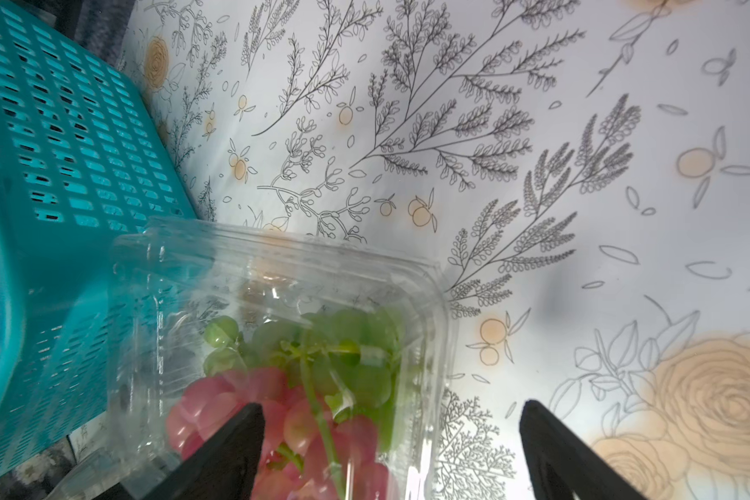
Left/right offset of the teal basket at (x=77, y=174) with respect to the end effector?
Best guess: 17.7cm left.

Checking: how far is the teal basket from my camera right now?
It's roughly 16.1cm from the lens.

